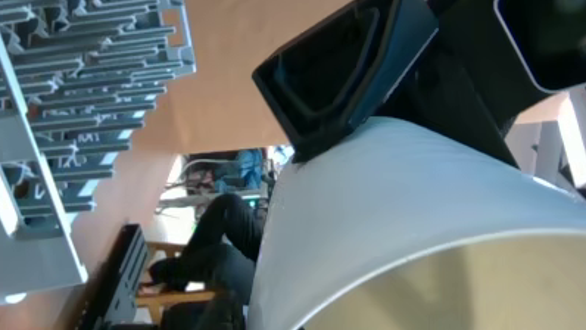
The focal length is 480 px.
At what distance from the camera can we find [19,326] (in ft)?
1.362

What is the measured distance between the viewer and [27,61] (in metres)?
0.421

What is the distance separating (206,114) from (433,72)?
2.776 ft

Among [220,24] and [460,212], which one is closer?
[460,212]

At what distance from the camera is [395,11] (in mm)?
146

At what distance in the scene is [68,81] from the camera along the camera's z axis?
50.0cm

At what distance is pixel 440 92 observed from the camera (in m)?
0.179

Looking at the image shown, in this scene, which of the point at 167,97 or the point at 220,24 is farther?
the point at 167,97

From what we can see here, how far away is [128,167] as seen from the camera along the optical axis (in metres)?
0.709

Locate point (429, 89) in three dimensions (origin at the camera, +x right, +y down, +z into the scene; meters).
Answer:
(0.049, -0.028, 0.180)

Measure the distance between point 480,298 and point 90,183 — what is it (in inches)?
15.61

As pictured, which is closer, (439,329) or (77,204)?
(439,329)

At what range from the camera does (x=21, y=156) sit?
11.57 inches

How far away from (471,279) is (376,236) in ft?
0.235

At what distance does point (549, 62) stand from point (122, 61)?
502 millimetres

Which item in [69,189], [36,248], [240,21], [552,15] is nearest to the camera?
[552,15]

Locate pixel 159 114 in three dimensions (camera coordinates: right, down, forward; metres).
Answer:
(-0.254, -0.097, 0.886)

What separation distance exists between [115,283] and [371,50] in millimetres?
538

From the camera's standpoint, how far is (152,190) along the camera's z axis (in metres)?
0.809

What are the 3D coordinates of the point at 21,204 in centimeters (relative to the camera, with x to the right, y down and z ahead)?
(-19.7, 2.9, 32.8)

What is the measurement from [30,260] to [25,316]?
12.8cm

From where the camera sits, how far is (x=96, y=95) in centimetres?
49.3

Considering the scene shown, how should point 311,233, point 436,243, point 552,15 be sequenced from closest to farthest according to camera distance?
1. point 436,243
2. point 311,233
3. point 552,15
